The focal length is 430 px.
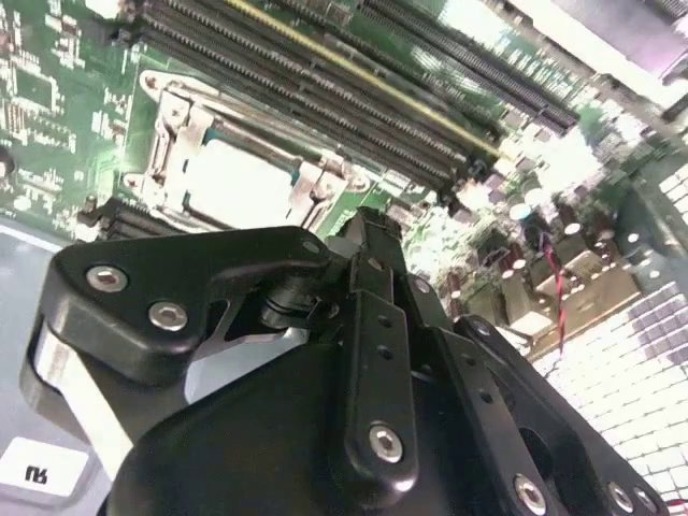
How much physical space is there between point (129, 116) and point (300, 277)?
0.419ft

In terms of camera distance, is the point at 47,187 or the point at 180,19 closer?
the point at 180,19

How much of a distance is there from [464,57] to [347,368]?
0.378ft

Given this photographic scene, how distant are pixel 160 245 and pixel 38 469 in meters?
0.157

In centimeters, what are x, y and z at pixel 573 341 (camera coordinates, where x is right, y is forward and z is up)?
(10.7, 19.6, -4.0)

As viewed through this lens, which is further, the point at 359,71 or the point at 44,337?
the point at 359,71

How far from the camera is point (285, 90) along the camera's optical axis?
6.51 inches

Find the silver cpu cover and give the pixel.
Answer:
[171,140]

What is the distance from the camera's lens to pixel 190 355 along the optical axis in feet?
0.225

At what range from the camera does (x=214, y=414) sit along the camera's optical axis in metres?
0.062

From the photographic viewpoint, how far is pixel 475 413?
2.97 inches

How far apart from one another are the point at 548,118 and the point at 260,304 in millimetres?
122

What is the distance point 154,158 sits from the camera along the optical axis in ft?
0.616

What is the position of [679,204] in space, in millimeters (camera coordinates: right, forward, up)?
(124, 155, 19)

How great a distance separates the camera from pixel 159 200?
0.670ft

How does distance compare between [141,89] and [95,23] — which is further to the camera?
[141,89]

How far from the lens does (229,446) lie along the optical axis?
59mm

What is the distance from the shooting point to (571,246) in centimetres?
19.6
